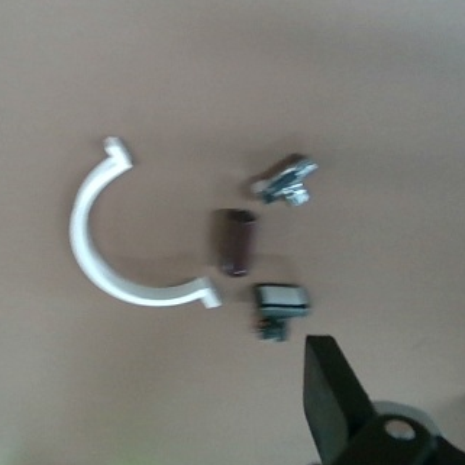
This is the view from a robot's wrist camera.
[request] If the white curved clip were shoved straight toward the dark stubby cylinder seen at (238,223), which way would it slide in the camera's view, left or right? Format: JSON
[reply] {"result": "right"}
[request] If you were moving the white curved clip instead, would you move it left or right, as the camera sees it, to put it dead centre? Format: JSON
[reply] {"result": "right"}
